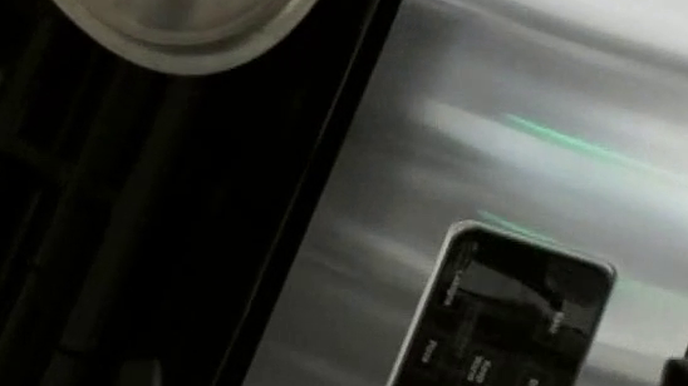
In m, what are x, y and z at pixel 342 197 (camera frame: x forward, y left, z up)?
(0.413, 0.002, -0.002)

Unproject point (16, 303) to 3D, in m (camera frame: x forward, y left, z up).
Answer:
(0.387, 0.143, -0.048)

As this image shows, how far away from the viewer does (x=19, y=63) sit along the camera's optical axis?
1.188ft

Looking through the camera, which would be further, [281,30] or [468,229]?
[468,229]

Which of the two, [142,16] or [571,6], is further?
[571,6]

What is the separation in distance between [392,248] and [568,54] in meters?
0.108

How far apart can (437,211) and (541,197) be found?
42 mm

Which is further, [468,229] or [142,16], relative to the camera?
[468,229]

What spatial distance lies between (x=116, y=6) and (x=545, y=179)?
198 mm

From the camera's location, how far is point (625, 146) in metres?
0.386

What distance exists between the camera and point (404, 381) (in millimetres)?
382

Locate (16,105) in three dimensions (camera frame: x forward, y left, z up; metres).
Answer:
(0.364, 0.132, 0.035)

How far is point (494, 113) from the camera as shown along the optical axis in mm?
406

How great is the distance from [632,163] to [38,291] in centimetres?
25.5

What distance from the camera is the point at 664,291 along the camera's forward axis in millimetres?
364

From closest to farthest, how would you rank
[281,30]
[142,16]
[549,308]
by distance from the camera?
[142,16] → [281,30] → [549,308]

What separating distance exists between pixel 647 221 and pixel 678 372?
0.225 m

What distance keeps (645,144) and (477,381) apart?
0.377ft

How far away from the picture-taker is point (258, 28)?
32.3 cm

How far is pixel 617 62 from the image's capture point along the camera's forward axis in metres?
0.398

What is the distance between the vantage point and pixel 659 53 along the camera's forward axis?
39.4cm

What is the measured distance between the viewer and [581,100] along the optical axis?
1.303 feet

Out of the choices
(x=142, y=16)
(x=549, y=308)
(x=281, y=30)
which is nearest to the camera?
(x=142, y=16)
